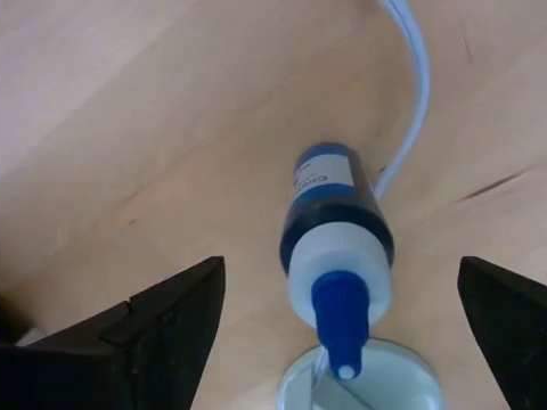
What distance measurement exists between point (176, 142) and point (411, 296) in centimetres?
15.4

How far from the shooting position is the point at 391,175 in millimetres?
179

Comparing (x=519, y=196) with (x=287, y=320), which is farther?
(x=287, y=320)

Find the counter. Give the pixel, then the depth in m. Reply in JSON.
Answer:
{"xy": [99, 125], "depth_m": 0.182}

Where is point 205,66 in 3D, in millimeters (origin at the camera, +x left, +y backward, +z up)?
(30, -167, 62)

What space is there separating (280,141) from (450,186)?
88 millimetres

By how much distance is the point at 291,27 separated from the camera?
0.158 meters

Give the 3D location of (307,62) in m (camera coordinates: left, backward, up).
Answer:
(-0.015, -0.163, 0.063)

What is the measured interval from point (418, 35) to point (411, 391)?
20.2cm

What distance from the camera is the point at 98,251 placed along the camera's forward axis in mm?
211

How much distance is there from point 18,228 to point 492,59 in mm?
253

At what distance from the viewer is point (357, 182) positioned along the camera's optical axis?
0.127 m

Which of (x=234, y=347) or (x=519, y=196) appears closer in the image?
(x=519, y=196)

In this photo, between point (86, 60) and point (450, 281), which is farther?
point (86, 60)

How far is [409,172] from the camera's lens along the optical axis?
180 mm

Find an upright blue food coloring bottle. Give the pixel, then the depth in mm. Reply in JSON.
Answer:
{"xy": [334, 246], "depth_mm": 91}

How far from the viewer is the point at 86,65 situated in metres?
0.171

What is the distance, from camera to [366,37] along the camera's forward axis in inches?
6.17

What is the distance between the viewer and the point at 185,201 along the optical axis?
0.638 feet
